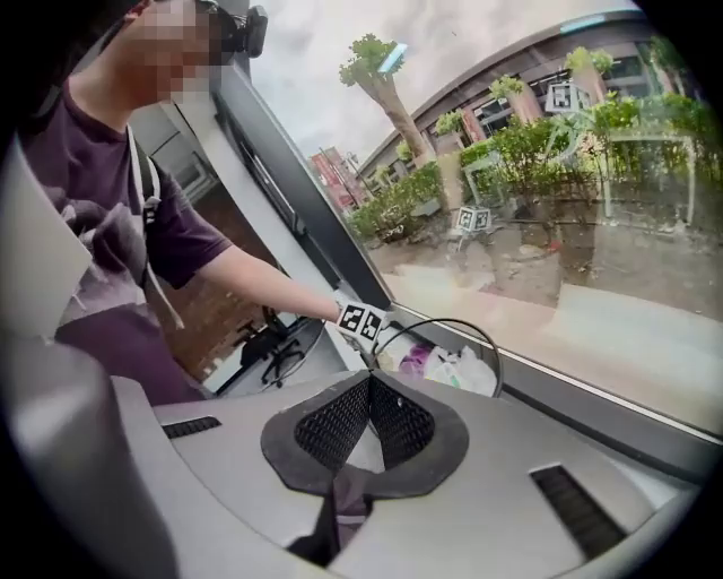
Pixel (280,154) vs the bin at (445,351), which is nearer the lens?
The bin at (445,351).
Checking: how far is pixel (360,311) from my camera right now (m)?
About 0.33 m.
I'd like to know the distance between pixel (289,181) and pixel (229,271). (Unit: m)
About 0.47 m.
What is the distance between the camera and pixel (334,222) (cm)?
About 65 cm.
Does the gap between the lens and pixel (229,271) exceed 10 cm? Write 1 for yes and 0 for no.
1
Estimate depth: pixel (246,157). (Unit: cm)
About 93 cm.
